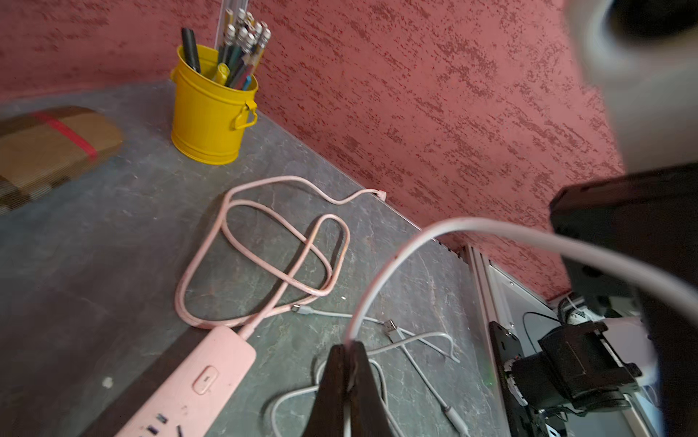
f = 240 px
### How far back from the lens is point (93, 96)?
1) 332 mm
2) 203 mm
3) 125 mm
1)

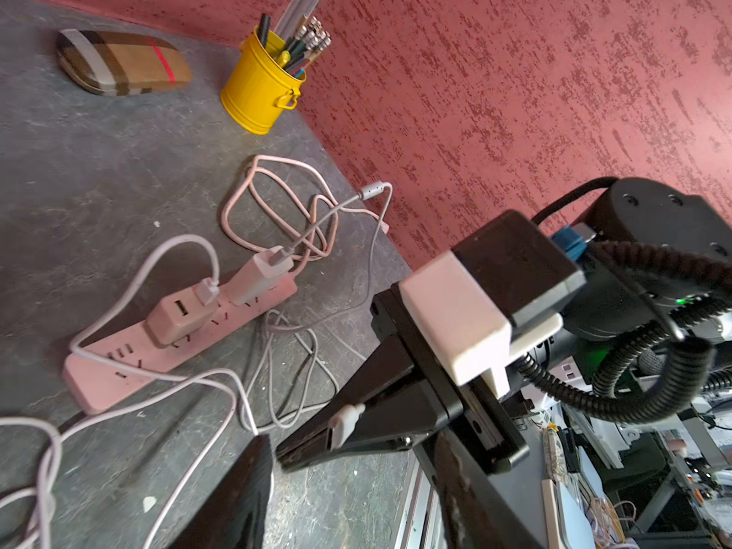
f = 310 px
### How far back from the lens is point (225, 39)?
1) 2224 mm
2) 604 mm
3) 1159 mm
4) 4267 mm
2)

